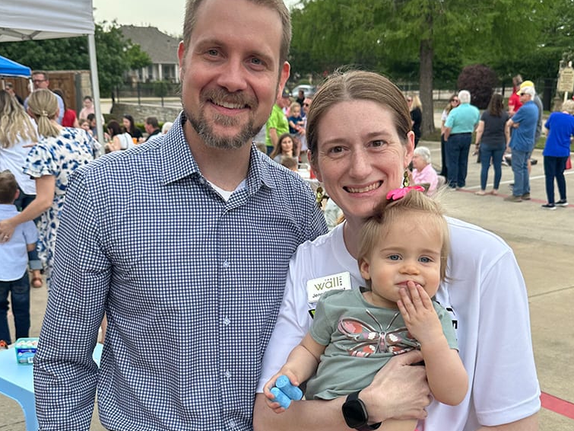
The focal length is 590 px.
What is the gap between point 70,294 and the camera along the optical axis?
5.24 feet

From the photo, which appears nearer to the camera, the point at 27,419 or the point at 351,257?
the point at 351,257

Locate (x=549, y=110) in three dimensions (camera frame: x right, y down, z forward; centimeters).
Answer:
(1476, -588, 3364)

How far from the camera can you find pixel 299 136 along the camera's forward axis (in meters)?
13.3

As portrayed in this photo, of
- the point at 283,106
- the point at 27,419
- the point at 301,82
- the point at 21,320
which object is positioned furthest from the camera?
the point at 301,82

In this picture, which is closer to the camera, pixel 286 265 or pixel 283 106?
pixel 286 265

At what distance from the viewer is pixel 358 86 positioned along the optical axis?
1699 mm

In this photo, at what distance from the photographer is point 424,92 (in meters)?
21.5

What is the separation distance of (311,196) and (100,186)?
725 millimetres

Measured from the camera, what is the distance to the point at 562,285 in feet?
21.3

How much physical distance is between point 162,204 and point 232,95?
364 mm

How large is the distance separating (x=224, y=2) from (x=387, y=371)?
1.09m

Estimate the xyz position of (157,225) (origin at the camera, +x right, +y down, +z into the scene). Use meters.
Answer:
(-0.36, 0.03, 1.64)

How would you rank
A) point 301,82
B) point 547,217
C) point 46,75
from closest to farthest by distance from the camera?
point 547,217 < point 46,75 < point 301,82

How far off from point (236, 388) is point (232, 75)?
877mm

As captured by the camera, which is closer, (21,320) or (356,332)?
(356,332)

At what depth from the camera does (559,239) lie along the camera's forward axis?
27.8 ft

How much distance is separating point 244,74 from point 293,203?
458 millimetres

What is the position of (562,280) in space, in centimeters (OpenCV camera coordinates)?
(307, 73, 666)

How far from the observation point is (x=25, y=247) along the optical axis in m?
4.78

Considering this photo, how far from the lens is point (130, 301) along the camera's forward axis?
5.40 ft

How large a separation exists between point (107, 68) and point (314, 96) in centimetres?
4205

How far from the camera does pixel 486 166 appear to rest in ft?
39.9
